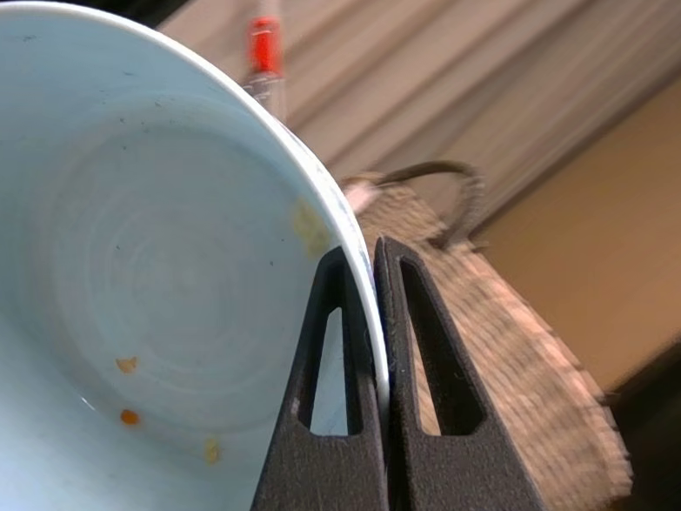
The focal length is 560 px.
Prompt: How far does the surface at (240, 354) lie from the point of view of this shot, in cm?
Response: About 17.7cm from the camera.

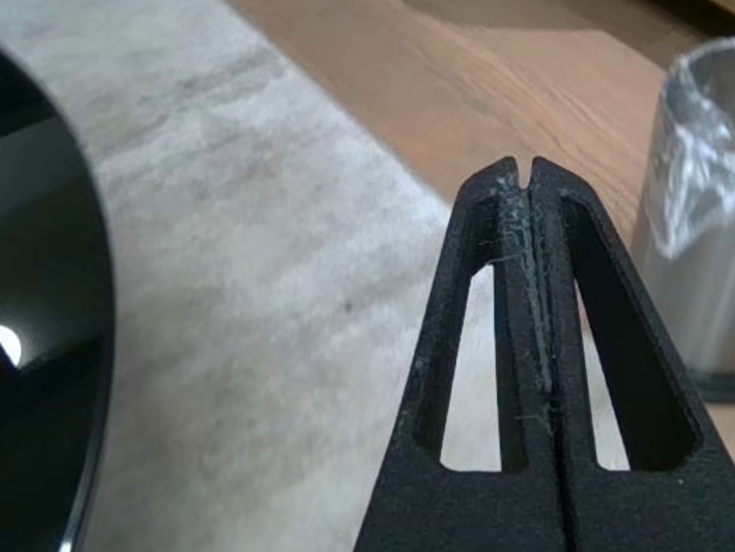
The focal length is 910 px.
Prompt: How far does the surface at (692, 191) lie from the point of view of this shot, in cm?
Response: About 70.3cm from the camera.

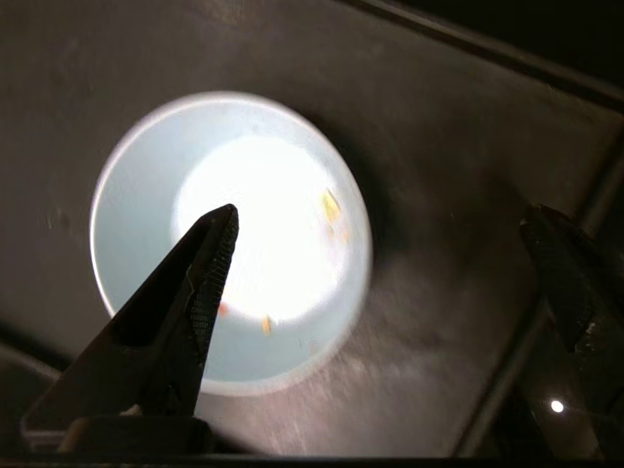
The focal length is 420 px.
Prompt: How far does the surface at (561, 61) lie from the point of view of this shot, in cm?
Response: About 18.3cm from the camera.

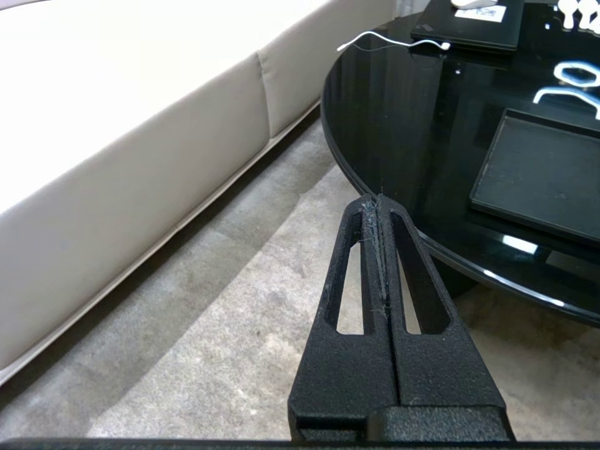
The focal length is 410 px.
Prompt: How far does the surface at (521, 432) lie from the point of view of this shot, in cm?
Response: About 70.3cm from the camera.

